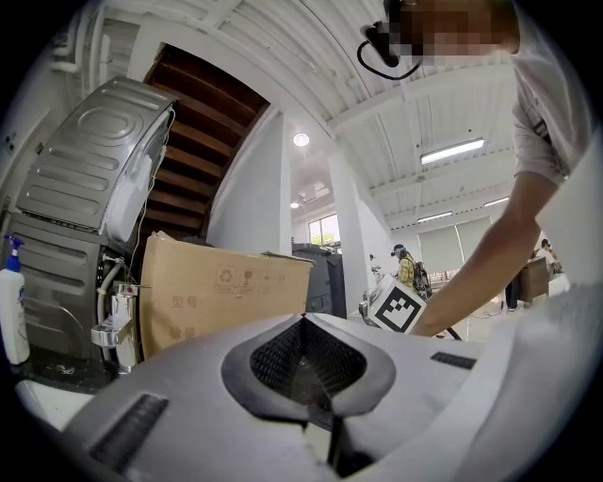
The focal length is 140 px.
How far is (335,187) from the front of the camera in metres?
1.67

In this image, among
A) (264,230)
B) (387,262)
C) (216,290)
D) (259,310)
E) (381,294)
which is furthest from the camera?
(387,262)

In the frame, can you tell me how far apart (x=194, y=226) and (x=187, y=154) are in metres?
1.02

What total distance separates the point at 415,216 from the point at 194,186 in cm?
556.0

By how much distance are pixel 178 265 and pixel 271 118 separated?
1911 mm

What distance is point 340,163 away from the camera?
1671 millimetres

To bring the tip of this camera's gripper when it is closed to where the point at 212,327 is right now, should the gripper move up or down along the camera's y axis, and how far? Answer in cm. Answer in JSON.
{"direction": "down", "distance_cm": 16.1}

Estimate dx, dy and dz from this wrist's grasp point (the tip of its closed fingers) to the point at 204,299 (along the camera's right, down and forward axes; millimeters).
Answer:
(-237, 87, 174)

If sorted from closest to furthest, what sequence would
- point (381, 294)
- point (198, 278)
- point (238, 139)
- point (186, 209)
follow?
point (381, 294)
point (198, 278)
point (238, 139)
point (186, 209)

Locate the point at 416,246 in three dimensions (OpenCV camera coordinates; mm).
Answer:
(4535, 224, 4705)

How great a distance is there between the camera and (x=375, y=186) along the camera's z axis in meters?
2.91

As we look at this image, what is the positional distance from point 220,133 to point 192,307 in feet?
5.87

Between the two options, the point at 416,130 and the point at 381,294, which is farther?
the point at 416,130

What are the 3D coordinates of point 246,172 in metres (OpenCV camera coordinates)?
(-0.606, -0.745, 1.413)

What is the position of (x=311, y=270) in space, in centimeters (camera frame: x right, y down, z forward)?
(7.9, 24.8, 114.6)

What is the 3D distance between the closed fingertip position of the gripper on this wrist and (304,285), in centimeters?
45.9

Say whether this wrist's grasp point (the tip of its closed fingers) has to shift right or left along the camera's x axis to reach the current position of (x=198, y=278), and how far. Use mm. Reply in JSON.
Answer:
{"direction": "left", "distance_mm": 247}

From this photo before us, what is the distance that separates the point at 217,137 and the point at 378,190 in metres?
3.15

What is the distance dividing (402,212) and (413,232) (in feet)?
5.10

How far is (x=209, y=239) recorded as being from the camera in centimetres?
190.5

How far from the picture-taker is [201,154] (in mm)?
1313

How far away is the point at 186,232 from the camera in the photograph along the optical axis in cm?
187.3

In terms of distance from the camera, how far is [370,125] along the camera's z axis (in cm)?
153.7

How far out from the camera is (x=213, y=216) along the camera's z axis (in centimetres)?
200.8

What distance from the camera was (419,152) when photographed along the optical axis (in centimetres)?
178.1

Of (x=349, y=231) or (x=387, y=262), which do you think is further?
(x=387, y=262)

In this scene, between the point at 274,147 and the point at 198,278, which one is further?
the point at 274,147
